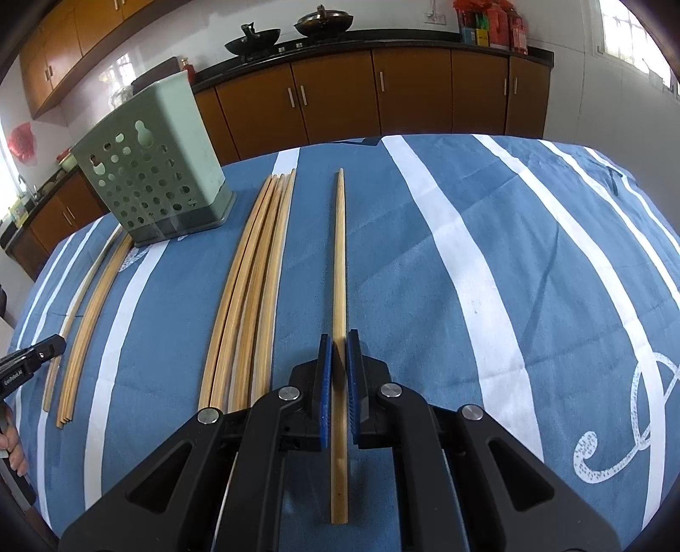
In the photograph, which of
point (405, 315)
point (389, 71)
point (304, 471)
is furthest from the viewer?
point (389, 71)

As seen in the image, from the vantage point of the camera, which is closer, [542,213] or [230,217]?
[542,213]

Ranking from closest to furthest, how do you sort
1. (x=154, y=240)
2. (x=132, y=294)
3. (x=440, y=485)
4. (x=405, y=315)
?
1. (x=440, y=485)
2. (x=405, y=315)
3. (x=132, y=294)
4. (x=154, y=240)

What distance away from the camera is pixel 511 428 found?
84mm

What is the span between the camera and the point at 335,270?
157 millimetres

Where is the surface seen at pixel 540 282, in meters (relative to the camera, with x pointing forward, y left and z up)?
(0.130, -0.126, -0.004)

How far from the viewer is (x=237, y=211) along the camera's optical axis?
0.23m

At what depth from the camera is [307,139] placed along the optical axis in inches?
47.19

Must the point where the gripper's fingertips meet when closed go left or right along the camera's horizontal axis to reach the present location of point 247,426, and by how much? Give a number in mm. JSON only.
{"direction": "left", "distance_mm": 27}

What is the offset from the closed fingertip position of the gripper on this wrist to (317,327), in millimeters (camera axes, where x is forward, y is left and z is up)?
(8, 13, 9)

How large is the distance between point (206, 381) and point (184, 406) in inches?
0.93

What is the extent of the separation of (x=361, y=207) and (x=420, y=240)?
2.28 inches

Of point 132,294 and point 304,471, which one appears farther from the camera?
point 132,294

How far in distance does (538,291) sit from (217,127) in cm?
140.4

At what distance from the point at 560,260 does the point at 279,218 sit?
0.703 ft

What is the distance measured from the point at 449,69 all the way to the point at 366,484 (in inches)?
58.61

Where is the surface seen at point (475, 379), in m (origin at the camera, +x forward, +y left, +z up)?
(0.104, -0.063, -0.048)

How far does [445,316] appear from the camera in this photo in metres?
0.13

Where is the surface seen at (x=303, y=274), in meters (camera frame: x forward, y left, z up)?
(0.163, 0.023, 0.000)

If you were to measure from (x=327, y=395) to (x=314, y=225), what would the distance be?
138 millimetres

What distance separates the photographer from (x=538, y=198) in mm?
185

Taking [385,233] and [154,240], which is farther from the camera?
[154,240]

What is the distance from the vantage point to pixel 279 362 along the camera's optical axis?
12.7cm

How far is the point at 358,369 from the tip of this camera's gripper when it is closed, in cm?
3.9

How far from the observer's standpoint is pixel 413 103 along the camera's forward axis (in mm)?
1076

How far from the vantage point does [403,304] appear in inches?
5.42

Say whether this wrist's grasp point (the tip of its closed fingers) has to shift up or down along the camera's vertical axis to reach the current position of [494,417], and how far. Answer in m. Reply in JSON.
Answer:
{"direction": "down", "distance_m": 0.027}
